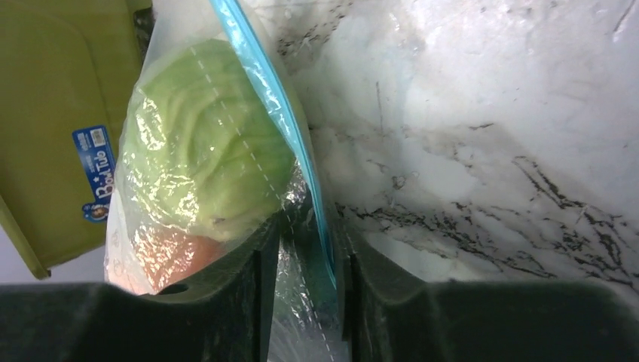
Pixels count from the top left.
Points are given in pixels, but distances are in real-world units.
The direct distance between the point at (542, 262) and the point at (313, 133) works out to 12.0cm.
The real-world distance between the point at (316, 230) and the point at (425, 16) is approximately 9.5cm.
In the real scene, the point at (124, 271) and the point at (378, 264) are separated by 14.1cm, point to point.
